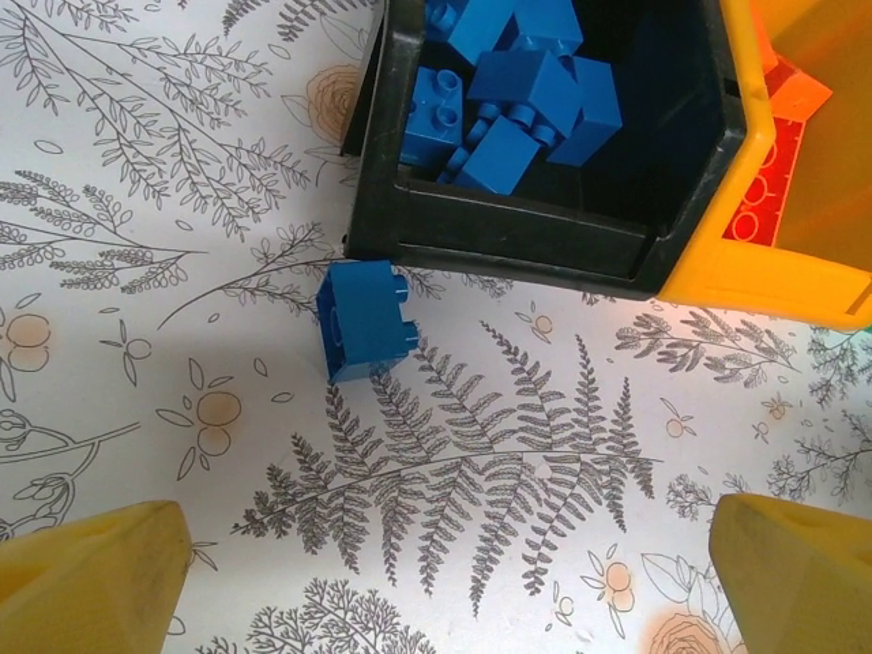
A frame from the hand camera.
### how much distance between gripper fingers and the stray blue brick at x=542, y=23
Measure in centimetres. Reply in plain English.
Measured at the fingertips, my distance to the stray blue brick at x=542, y=23 is 20.3 centimeters.

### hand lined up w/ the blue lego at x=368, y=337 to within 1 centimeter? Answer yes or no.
no

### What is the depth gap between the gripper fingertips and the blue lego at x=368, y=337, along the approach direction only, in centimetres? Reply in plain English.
The blue lego at x=368, y=337 lies ahead of the gripper tips, along the gripper axis, by 7.1 centimeters.

